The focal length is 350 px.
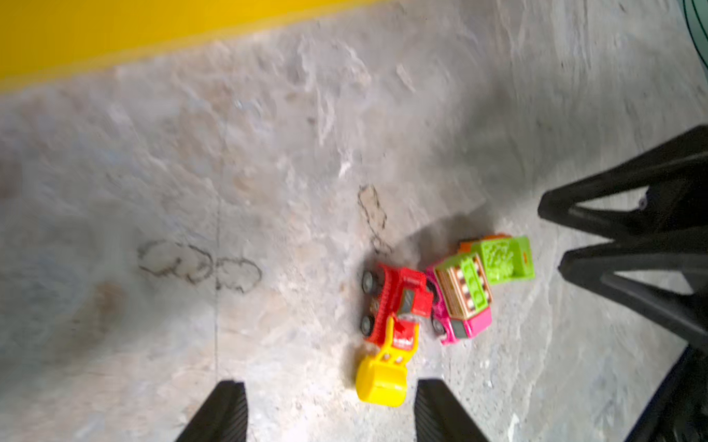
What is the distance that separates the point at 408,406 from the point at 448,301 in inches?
2.53

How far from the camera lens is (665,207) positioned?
7.72 inches

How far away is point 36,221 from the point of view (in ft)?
0.46

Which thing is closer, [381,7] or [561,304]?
[381,7]

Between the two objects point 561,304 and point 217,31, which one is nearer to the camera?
point 217,31

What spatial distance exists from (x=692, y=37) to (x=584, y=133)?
13.81 inches

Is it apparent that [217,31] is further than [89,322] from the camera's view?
Yes

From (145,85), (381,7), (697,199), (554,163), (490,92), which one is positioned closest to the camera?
(145,85)

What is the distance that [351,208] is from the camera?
210 mm

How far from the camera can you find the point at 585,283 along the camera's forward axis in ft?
0.59

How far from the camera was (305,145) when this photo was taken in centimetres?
20.0

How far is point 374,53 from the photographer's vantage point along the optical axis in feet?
0.75

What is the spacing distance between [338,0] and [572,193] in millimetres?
171

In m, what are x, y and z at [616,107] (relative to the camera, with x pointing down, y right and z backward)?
(-0.106, 0.257, -0.357)

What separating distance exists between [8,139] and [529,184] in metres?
0.32

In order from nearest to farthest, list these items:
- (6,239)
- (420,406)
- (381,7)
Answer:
(420,406) → (6,239) → (381,7)

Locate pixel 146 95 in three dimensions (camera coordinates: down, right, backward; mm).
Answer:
(-58, -103, -162)

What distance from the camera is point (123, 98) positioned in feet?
0.52

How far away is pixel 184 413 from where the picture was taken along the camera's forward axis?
0.16 meters

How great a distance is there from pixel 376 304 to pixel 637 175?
14.7cm

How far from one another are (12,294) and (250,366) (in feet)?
0.34

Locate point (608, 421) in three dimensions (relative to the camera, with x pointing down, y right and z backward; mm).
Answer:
(149, 203, -303)

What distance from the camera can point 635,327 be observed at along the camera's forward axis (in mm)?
334
